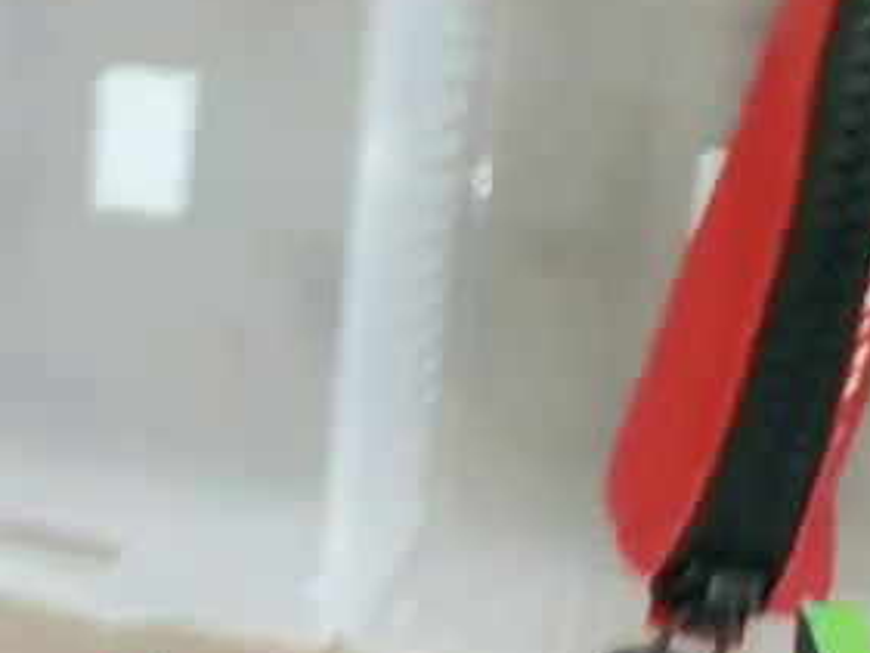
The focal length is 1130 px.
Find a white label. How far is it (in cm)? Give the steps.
Location: (140, 112)
Opposite edges: (140, 214), (147, 65)
Span in the image = √((147 − 140)² + (214 − 65)²) = 149 px
Physical span ≈ 5.3 cm
Depth = focal length × physical span / span in the image = 1130 × 5.3 / 149 = 40.2 cm
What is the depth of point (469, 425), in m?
0.388
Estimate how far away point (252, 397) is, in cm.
40.4
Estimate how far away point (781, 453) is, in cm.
26.9
